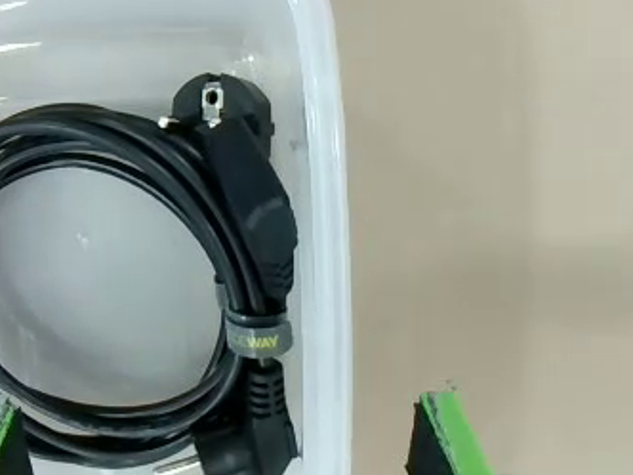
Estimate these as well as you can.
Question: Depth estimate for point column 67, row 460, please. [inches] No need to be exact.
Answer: about 11 inches

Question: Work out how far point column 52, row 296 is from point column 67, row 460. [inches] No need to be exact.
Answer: about 3 inches

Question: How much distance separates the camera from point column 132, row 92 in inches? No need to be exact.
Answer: about 11 inches

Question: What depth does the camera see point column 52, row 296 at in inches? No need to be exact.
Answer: about 11 inches

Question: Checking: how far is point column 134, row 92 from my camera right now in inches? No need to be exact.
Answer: about 11 inches

